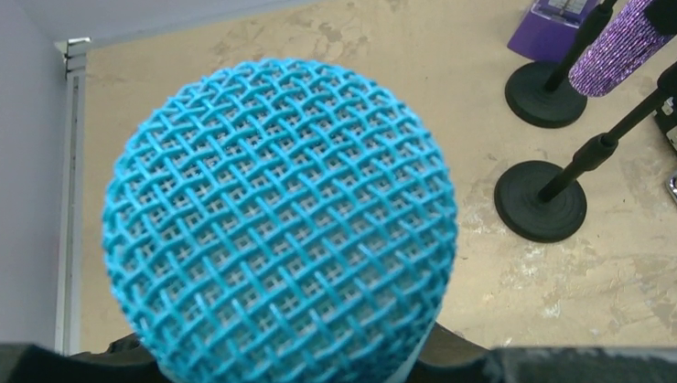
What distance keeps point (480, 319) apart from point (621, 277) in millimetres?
178

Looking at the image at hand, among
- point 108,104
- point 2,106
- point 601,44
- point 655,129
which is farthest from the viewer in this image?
point 108,104

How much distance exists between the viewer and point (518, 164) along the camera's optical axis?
0.524 m

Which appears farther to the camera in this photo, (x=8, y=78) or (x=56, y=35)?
(x=56, y=35)

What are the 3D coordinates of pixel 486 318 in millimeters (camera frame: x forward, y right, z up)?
(451, 170, -146)

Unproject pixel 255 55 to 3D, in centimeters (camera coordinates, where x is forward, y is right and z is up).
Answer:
(62.5, -13.2, 21.6)

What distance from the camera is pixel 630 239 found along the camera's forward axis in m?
0.485

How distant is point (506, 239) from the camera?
0.489 meters

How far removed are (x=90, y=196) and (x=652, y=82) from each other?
81.8 centimetres

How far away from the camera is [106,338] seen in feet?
1.486

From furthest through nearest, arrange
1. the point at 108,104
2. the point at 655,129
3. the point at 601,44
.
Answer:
the point at 108,104
the point at 655,129
the point at 601,44

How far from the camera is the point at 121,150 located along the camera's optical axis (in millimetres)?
556

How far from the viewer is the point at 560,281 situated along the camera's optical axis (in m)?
0.466

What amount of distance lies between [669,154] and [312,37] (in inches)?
21.00

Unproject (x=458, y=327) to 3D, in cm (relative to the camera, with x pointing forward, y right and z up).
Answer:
(44.8, 13.8, -15.6)

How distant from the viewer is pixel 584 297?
458 millimetres

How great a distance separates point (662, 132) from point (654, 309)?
0.247 meters

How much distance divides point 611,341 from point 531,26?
426 mm

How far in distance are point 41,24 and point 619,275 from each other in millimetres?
900

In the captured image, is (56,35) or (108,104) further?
(56,35)

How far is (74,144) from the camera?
0.577 meters

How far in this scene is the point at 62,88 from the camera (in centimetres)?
63.2

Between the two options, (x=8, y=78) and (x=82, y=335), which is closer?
(x=82, y=335)
